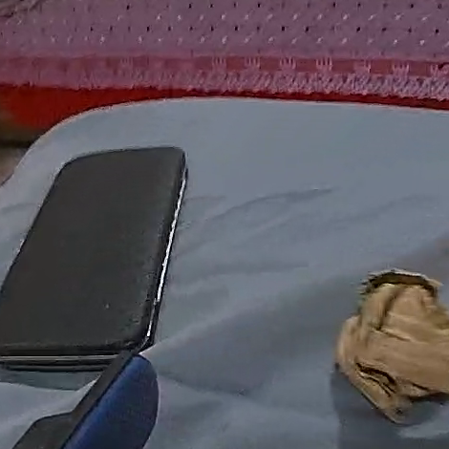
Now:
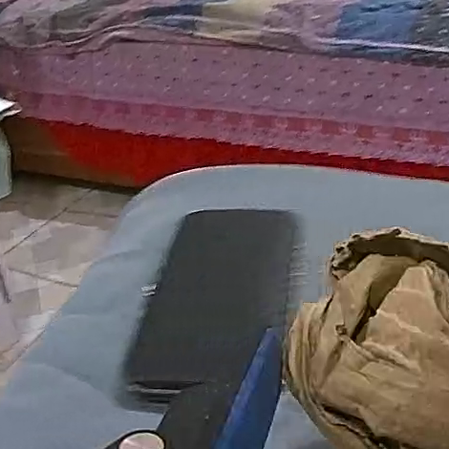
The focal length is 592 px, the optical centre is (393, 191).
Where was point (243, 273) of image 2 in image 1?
[117, 218]
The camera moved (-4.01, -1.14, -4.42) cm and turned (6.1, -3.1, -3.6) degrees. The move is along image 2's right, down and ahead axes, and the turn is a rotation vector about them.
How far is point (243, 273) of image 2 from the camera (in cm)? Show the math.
Match in image 1: (117, 218)
Lens distortion: too large to triangulate
Estimated depth ~ 32.0 cm
